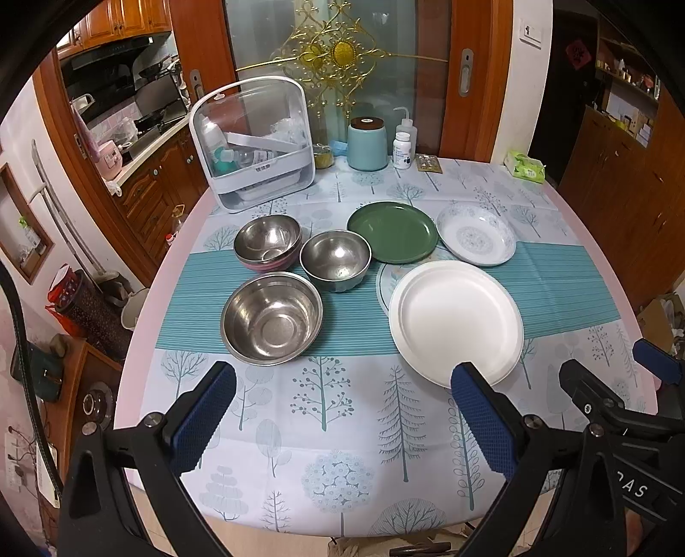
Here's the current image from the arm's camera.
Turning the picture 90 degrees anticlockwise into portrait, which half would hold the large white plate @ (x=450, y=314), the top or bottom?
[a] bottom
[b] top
b
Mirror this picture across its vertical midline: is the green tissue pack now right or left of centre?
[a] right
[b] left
b
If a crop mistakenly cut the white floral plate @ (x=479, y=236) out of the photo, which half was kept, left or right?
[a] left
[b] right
a
